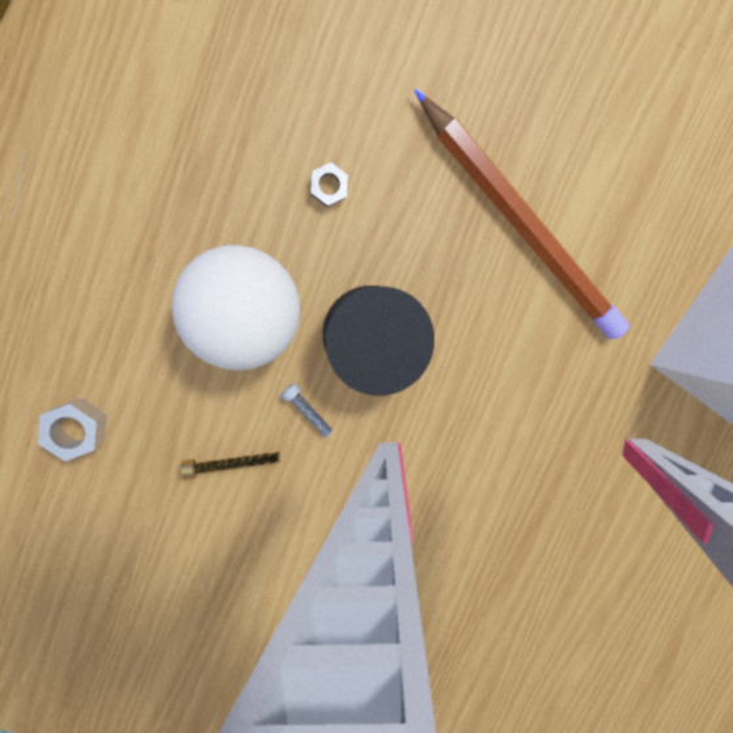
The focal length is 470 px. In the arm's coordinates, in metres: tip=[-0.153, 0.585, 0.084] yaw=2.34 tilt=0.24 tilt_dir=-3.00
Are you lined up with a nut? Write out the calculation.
Nut: at (331, 173)
Where the gripper would land: (424, 379)
Gap right in the image: about -0.037 m
Gap up in the image: about 0.081 m
Image right, in the arm's axes = (cos(yaw), sin(yaw)) = (cos(2.34), sin(2.34)) = (-0.696, 0.718)
Image up, in the arm's axes = (-sin(yaw), cos(yaw)) = (-0.718, -0.696)
Move = gap right * image right + gap up * image up = -0.037 * (-0.696, 0.718) + 0.081 * (-0.718, -0.696) = (-0.032, -0.083) m
New position = tip + move = (-0.153, 0.585) + (-0.032, -0.083) = (-0.185, 0.502) m
Length of the move = sqrt((-0.032)^2 + (-0.083)^2) = 0.089 m
Lined up (within 0.02 m)? 0.089 >= 0.02, so no
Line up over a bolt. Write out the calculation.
Bolt: at (305, 409)
Where the gripper would land: (424, 379)
Gap right in the image: about -0.050 m
Gap up in the image: about -0.009 m
Image right, in the arm's axes = (cos(yaw), sin(yaw)) = (cos(2.34), sin(2.34)) = (-0.696, 0.718)
Image up, in the arm's axes = (-sin(yaw), cos(yaw)) = (-0.718, -0.696)
Move = gap right * image right + gap up * image up = -0.050 * (-0.696, 0.718) + (-0.009) * (-0.718, -0.696) = (0.041, -0.030) m
New position = tip + move = (-0.153, 0.585) + (0.041, -0.030) = (-0.112, 0.555) m
Length of the move = sqrt(0.041^2 + (-0.030)^2) = 0.051 m
Lined up already (within 0.02 m)? 0.051 >= 0.02, so no
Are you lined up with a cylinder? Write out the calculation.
Cylinder: at (378, 339)
Where the gripper would land: (424, 379)
Gap right in the image: about -0.023 m
Gap up in the image: about 0.021 m
Image right, in the arm's axes = (cos(yaw), sin(yaw)) = (cos(2.34), sin(2.34)) = (-0.696, 0.718)
Image up, in the arm's axes = (-sin(yaw), cos(yaw)) = (-0.718, -0.696)
Move = gap right * image right + gap up * image up = -0.023 * (-0.696, 0.718) + 0.021 * (-0.718, -0.696) = (0.001, -0.031) m
New position = tip + move = (-0.153, 0.585) + (0.001, -0.031) = (-0.152, 0.554) m
Length of the move = sqrt(0.001^2 + (-0.031)^2) = 0.031 m
Lined up (within 0.02 m)? 0.031 >= 0.02, so no
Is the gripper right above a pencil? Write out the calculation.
Pencil: at (522, 219)
Where the gripper would land: (424, 379)
Gap right in the image: about 0.037 m
Gap up in the image: about 0.064 m
Image right, in the arm's axes = (cos(yaw), sin(yaw)) = (cos(2.34), sin(2.34)) = (-0.696, 0.718)
Image up, in the arm's axes = (-sin(yaw), cos(yaw)) = (-0.718, -0.696)
Move = gap right * image right + gap up * image up = 0.037 * (-0.696, 0.718) + 0.064 * (-0.718, -0.696) = (-0.072, -0.018) m
New position = tip + move = (-0.153, 0.585) + (-0.072, -0.018) = (-0.225, 0.567) m
Length of the move = sqrt((-0.072)^2 + (-0.018)^2) = 0.074 m
Lined up (within 0.02 m)? 0.074 >= 0.02, so no
